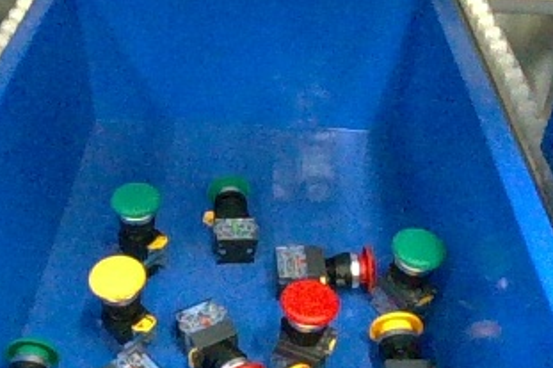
Query: How far should the jaws open to grab the red button at pixel column 308, row 306 in millimeters?
Result: To fit around the red button at pixel column 308, row 306, the fingers should spread 39 mm.
Query: Could you work out the distance between the yellow button at pixel column 118, row 280 and the red button at pixel column 308, row 306 in millimeters?
Result: Between the yellow button at pixel column 118, row 280 and the red button at pixel column 308, row 306, the distance is 138 mm.
